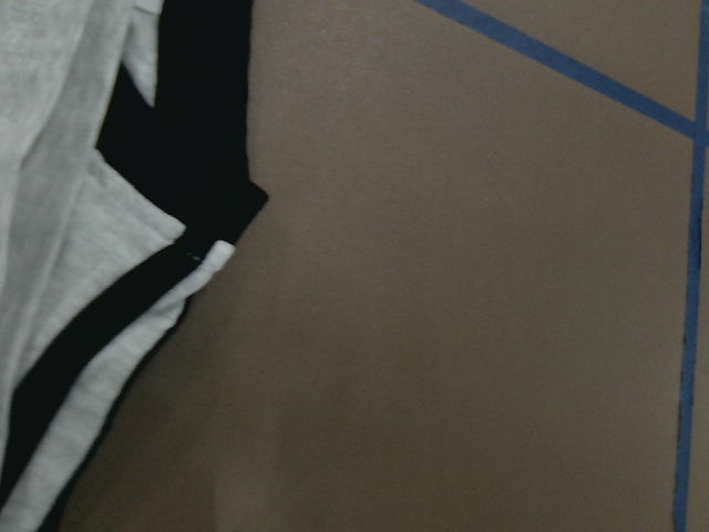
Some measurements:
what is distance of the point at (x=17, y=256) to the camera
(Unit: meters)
0.139 m.
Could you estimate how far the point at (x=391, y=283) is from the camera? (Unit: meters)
0.188 m.
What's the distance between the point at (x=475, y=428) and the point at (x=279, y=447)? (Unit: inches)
3.0 in.
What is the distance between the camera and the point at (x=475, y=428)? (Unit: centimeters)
19.7 cm.
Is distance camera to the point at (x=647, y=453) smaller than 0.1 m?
No.
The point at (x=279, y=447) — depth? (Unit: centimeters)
16.5 cm.
